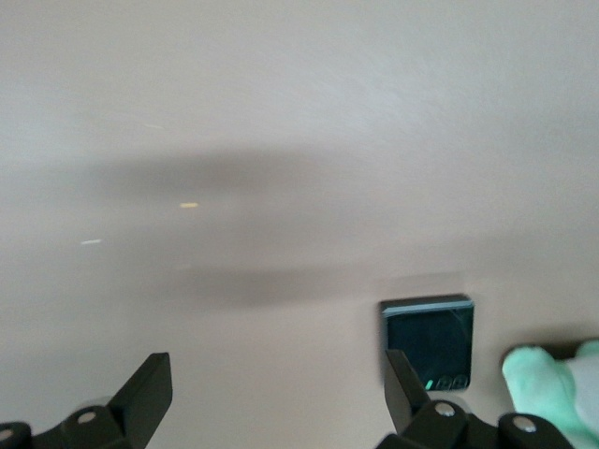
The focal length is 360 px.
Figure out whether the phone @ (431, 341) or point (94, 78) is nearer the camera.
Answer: point (94, 78)
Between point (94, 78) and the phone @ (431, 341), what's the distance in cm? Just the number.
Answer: 31.6
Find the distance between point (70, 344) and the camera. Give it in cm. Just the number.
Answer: 29.5
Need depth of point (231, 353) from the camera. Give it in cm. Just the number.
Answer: 29.9
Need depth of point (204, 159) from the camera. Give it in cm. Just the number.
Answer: 26.0
